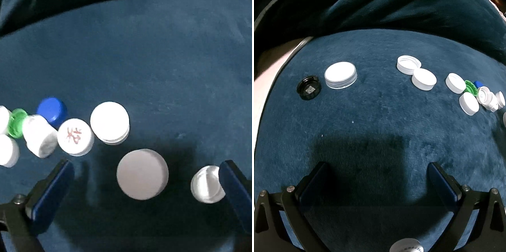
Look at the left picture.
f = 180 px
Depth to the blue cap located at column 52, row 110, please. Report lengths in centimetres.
approximately 16.8 centimeters

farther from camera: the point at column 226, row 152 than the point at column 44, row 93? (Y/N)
N

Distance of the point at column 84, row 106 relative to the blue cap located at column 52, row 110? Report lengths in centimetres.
approximately 3.4 centimeters

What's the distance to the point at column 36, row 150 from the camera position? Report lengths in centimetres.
approximately 15.1 centimeters

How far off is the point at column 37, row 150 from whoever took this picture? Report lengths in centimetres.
approximately 15.1 centimeters

